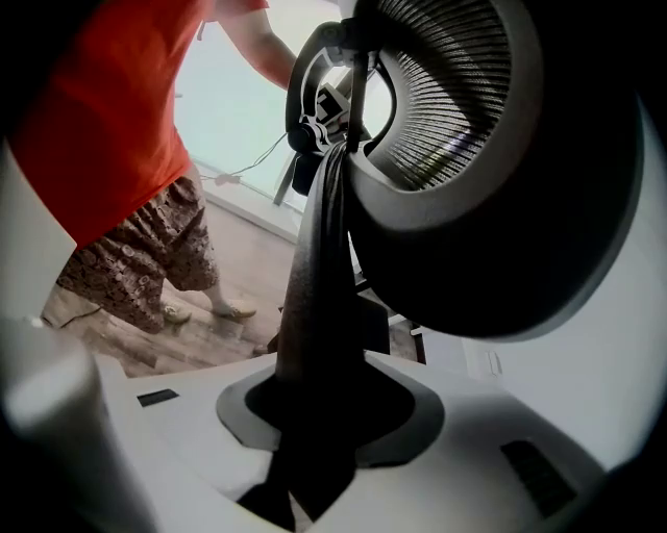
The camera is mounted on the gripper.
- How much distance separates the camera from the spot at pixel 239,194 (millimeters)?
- Maybe 1179 mm.
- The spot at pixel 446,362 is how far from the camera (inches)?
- It's roughly 42.7 in from the lens.
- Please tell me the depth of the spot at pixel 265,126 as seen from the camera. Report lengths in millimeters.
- Roughly 935 mm from the viewpoint.
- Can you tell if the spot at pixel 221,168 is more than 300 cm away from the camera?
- No
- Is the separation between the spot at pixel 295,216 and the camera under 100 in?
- Yes
